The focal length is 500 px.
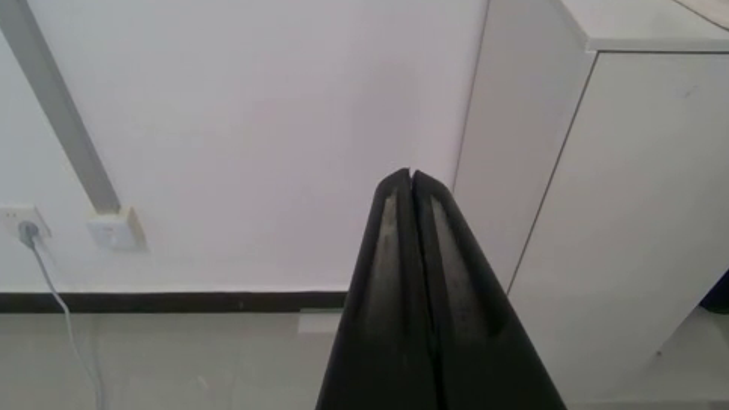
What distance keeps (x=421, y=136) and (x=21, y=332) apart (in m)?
0.882

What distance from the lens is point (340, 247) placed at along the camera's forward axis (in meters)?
0.894

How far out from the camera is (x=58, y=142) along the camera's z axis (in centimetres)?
71.3

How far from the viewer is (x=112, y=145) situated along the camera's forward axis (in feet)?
2.362

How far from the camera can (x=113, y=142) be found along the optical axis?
71.6 centimetres

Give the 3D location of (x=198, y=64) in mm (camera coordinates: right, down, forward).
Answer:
(-210, -179, 631)

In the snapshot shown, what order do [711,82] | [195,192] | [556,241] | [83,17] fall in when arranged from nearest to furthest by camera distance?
[711,82], [556,241], [83,17], [195,192]

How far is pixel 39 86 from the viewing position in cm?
62.8

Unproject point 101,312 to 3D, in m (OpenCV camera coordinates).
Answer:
(-0.533, 0.219, 1.010)

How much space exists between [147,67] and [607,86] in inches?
21.23

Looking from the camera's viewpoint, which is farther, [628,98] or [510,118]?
[510,118]

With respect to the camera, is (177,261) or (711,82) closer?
(711,82)

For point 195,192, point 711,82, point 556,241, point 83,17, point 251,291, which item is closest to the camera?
point 711,82

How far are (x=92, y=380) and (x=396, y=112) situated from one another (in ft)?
2.484

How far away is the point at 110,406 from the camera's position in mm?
900

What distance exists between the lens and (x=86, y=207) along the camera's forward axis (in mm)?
806

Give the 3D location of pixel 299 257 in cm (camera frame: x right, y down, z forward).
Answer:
(-11.9, 9.5, 91.4)

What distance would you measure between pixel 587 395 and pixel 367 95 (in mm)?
572

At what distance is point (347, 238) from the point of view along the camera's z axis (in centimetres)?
87.6

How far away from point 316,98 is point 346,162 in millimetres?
117

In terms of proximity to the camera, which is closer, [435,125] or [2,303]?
[435,125]

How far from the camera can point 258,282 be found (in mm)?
963

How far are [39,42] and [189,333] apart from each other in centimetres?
59.5
